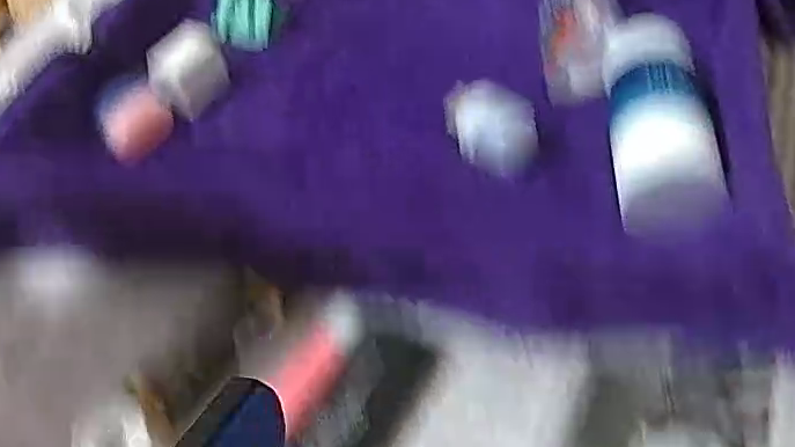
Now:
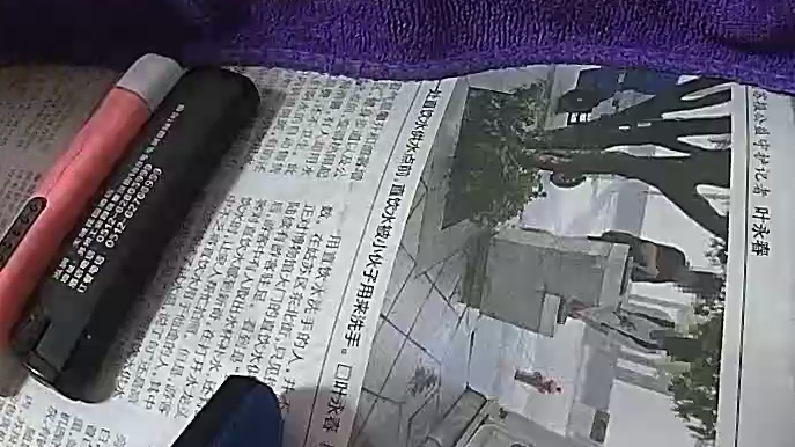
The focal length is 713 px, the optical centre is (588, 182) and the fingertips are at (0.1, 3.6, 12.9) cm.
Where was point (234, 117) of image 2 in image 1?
[413, 369]
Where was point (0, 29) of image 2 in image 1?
[172, 228]
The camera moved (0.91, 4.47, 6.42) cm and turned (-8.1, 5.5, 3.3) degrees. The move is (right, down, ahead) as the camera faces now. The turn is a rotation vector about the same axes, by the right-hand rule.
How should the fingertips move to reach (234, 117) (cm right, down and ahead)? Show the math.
In image 1: (413, 369)
Lens distortion: too large to triangulate
Estimated depth ≈ 14.1 cm
Right of the camera ≈ -7.7 cm
Down from the camera ≈ -1.4 cm
Offset = (right, down, depth) − fingertips = (-7.7, -1.4, 14.1) − (0.1, 3.6, 12.9) = (-7.8, -5.0, 1.2) cm
Would the fingertips close on that exact spot? no
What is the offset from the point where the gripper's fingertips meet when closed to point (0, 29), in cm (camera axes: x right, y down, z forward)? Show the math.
In image 1: (172, 228)
Lens distortion: too large to triangulate
Estimated depth ≈ 14.9 cm
Right of the camera ≈ -16.9 cm
Down from the camera ≈ -4.4 cm
Offset = (right, down, depth) − fingertips = (-16.9, -4.4, 14.9) − (0.1, 3.6, 12.9) = (-17.0, -8.0, 2.0) cm
Would the fingertips close on that exact spot? no
